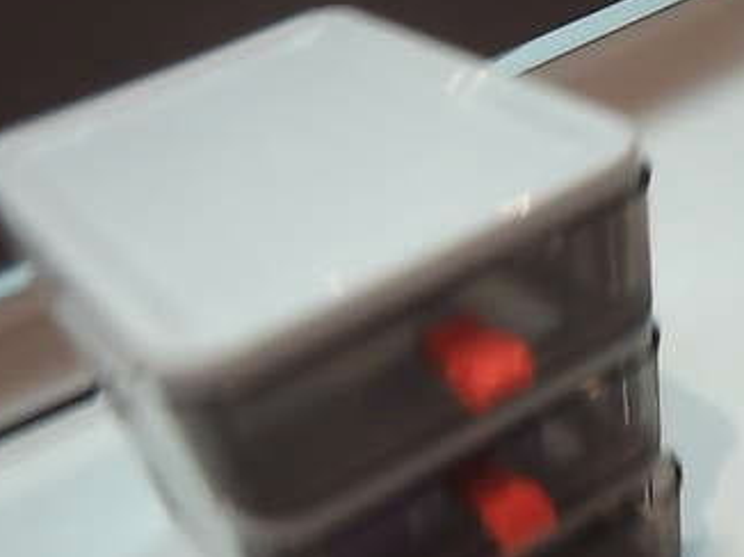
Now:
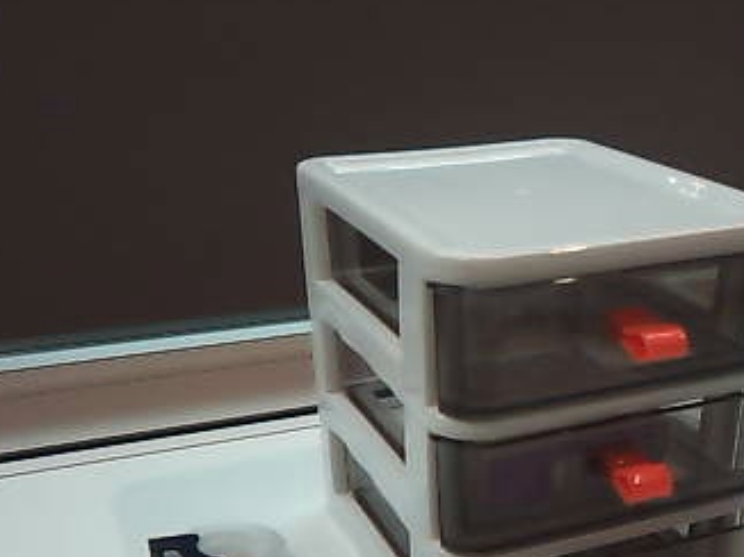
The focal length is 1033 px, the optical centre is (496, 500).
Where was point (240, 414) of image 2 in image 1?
[48, 395]
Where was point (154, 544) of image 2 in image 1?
out of view
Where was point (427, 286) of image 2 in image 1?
[166, 380]
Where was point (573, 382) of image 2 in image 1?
[401, 433]
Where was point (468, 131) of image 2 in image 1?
out of view
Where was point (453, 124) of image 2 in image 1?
out of view
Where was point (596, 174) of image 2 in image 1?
[373, 81]
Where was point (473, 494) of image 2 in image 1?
out of view
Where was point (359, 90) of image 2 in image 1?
out of view
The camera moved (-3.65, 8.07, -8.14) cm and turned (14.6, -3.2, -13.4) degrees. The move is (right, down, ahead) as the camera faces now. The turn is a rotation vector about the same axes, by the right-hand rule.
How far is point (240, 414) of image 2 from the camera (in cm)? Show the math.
Same point in image 1: (48, 395)
Lens distortion: small
Corrected for the turn = (48, 395) rotated by (-14.6, 3.2, 13.4) degrees = (122, 565)
Disparity in y = 565 - 414 = 151 px
Pixels from centre = 565 - 500 = 65 px
Depth = (focal length · move down - pixels from centre · move ahead) / disparity = (1033 · 8.07 - 65 · (-8.14)) / 151 = (8336.31 - (-529.1)) / 151 = 8865.41 / 151 = 58.7 cm
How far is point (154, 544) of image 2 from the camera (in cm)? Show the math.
Same point in image 1: out of view, so can't triangulate
Depth by eye ≈ 42.6 cm
